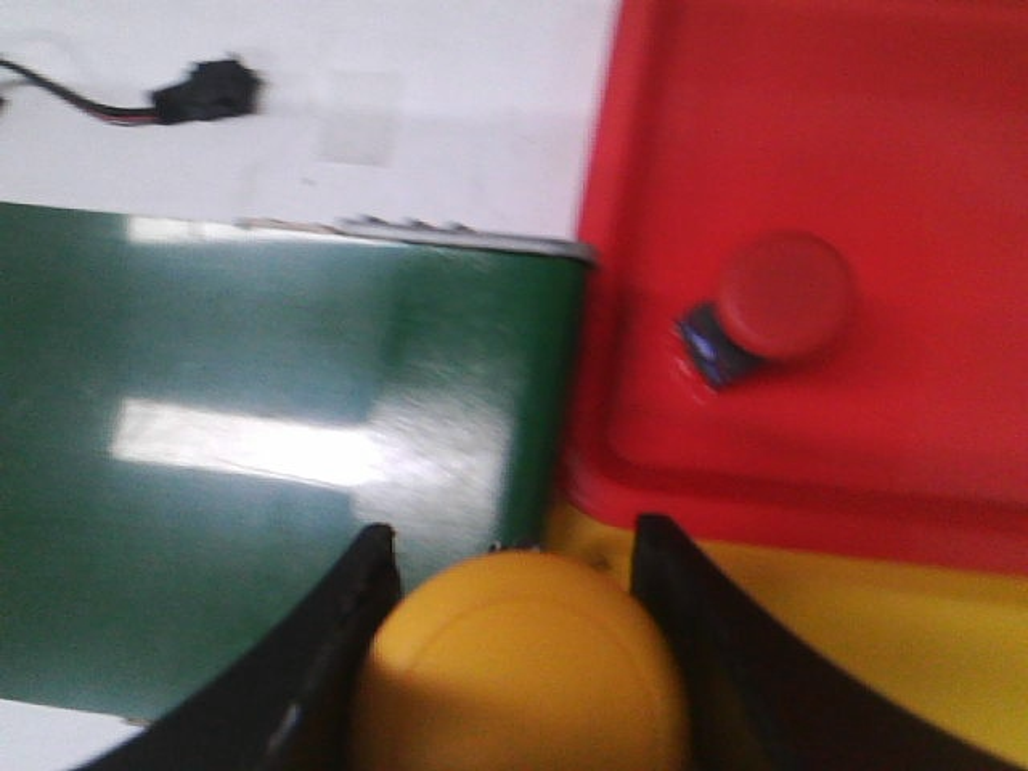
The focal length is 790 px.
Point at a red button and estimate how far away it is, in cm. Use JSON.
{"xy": [787, 296], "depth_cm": 21.9}
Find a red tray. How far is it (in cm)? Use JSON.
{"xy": [855, 124], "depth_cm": 30.4}
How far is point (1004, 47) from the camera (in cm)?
30.3
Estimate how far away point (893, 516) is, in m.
0.26
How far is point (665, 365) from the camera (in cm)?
29.2
